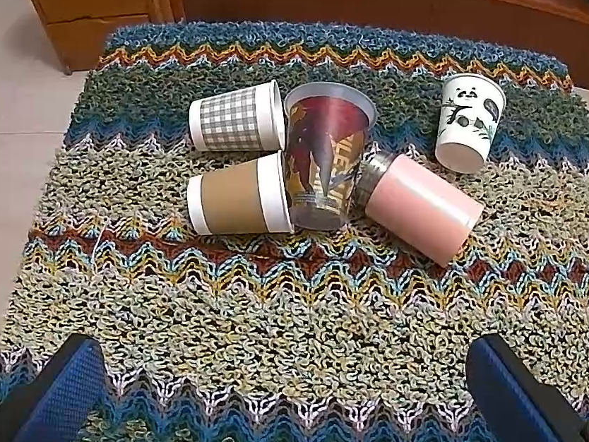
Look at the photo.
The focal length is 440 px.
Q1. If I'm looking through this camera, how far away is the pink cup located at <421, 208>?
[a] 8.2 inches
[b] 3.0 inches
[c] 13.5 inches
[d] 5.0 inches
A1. [c]

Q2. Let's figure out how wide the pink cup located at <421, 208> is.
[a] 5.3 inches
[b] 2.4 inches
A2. [b]

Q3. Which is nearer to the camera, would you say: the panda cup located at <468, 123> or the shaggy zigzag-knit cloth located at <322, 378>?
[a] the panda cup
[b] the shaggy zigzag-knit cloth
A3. [b]

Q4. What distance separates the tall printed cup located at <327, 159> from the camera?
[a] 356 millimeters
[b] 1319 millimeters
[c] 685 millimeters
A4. [a]

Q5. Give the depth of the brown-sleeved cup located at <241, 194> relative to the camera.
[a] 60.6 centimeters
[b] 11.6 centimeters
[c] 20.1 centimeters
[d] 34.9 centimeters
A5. [d]

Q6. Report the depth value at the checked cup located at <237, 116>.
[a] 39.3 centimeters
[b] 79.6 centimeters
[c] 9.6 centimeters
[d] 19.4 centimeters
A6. [a]

